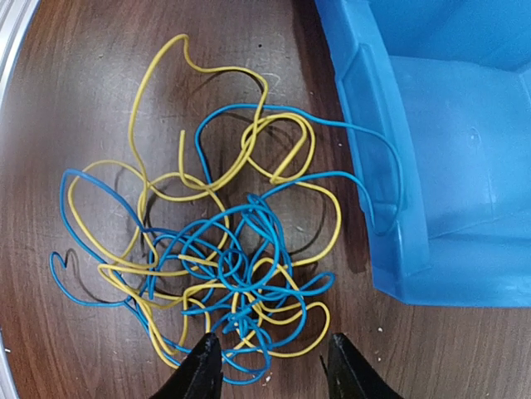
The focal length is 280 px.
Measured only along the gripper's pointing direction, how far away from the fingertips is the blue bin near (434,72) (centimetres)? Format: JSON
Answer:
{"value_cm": 12.8}
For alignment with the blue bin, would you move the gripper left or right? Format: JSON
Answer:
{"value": "right"}
